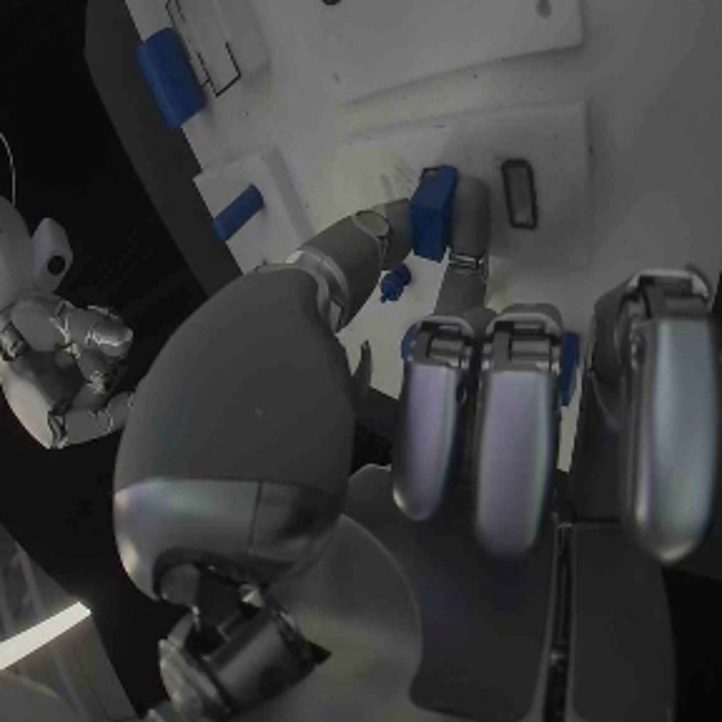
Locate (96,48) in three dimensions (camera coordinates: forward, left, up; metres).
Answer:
(0.337, 0.418, 0.352)

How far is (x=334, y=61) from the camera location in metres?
0.121

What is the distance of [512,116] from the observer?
9.3 cm

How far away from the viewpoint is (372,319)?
0.878 ft

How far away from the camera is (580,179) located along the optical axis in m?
0.090

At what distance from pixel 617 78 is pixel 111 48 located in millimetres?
540

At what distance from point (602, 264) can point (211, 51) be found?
22.2 cm

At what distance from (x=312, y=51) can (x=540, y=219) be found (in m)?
0.121

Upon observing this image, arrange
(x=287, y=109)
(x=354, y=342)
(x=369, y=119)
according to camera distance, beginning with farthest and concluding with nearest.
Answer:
(x=354, y=342)
(x=287, y=109)
(x=369, y=119)

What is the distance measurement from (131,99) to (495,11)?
49.5cm

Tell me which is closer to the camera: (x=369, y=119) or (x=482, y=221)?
(x=482, y=221)

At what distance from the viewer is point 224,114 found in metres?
0.216

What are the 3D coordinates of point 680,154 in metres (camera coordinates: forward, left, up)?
(0.068, -0.099, 0.045)

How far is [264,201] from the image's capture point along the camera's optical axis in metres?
0.232

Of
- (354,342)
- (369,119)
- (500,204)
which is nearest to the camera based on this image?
(500,204)

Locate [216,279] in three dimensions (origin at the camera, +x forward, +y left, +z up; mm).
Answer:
(552, 247, 104)

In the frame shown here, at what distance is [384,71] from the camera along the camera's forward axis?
0.362ft

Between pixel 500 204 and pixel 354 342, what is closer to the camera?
pixel 500 204

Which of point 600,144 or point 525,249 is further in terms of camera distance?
point 525,249

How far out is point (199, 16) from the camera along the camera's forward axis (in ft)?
0.465

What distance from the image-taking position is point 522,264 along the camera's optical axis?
140 millimetres

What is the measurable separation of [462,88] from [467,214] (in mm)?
38

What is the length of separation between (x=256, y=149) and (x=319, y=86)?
90mm
